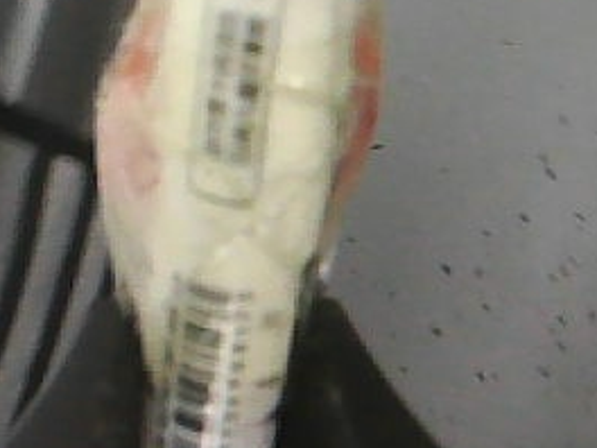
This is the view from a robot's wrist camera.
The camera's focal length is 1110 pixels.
straight-line distance the spot at pixel column 123, row 424 to the spot at pixel column 523, row 197 (inches): 39
the spot at pixel column 136, row 399 camera depth (inches): 4
depth order the spot at pixel column 344, row 89 vs the spot at pixel column 568, row 254 - farther: spot at pixel column 568, row 254
far object the spot at pixel column 123, row 424 vs the spot at pixel column 548, row 112: spot at pixel column 548, row 112
measured depth of the spot at pixel column 240, row 107 (inches): 3
the spot at pixel column 523, row 197 depth value (inches): 41
distance the spot at pixel column 240, row 107 to the spot at pixel column 568, row 254 (inches): 38
